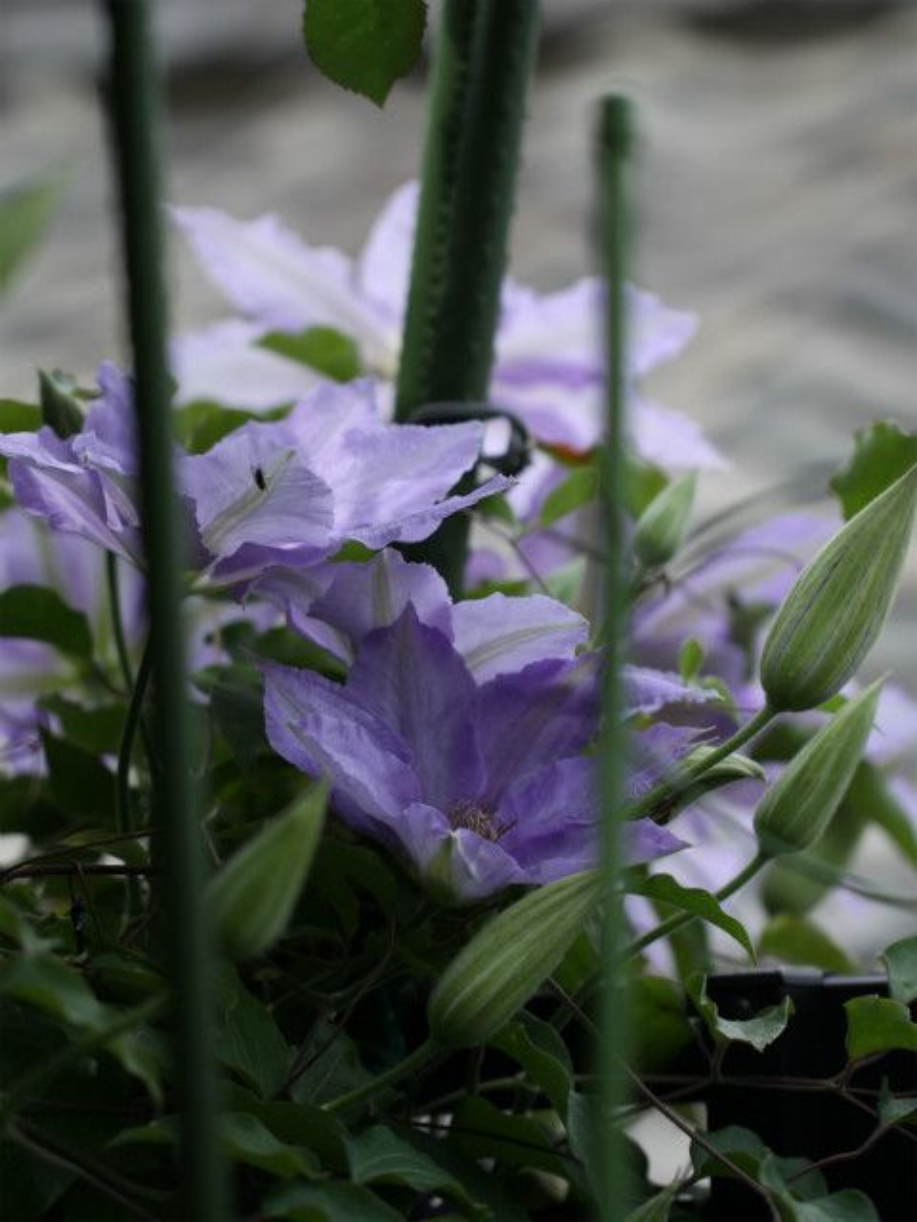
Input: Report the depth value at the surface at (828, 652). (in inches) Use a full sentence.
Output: The camera sees the surface at (828, 652) at a depth of 23.6 in.
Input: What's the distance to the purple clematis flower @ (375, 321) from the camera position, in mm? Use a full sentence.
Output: The purple clematis flower @ (375, 321) sits 851 mm from the camera.
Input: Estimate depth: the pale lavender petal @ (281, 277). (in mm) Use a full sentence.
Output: Along the camera's viewing axis, the pale lavender petal @ (281, 277) is 846 mm out.
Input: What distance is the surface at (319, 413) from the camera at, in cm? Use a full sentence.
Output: Relative to the camera, the surface at (319, 413) sits at a depth of 66.3 cm.
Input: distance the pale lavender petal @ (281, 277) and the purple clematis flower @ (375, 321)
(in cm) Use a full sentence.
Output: The segment joining the pale lavender petal @ (281, 277) and the purple clematis flower @ (375, 321) has a length of 3.0 cm.
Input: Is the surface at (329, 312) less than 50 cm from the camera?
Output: No.
